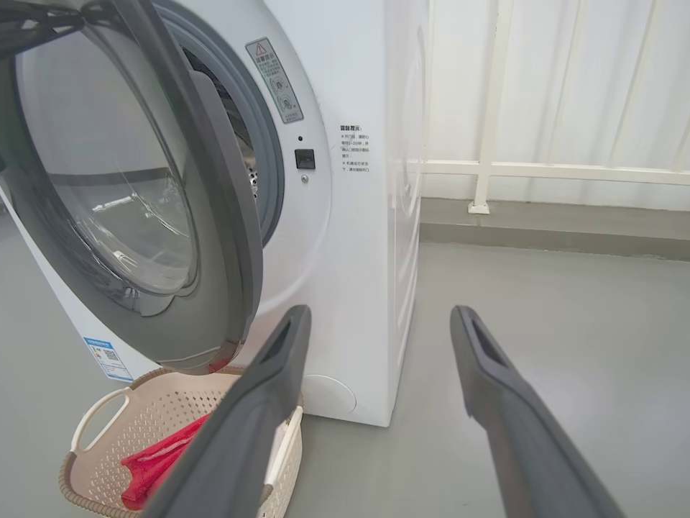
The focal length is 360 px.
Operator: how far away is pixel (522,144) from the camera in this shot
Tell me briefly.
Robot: Pixel (522,144) sits about 113.5cm away.
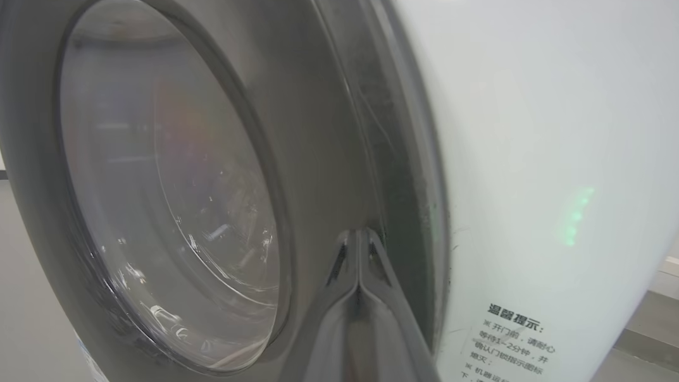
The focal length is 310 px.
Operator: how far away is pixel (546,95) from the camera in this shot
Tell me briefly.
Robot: Pixel (546,95) sits about 10.2cm away.
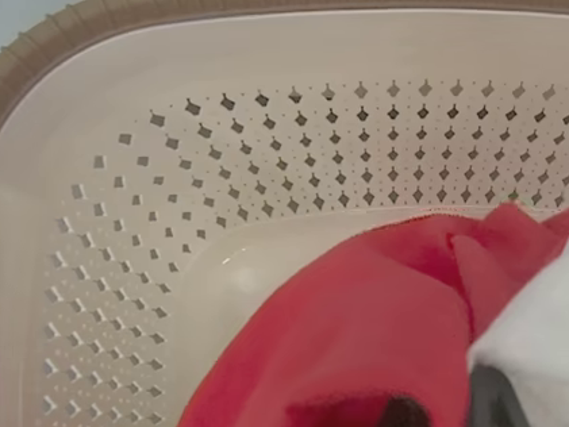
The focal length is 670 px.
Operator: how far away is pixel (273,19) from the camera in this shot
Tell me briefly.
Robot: Pixel (273,19) sits about 23.7cm away.
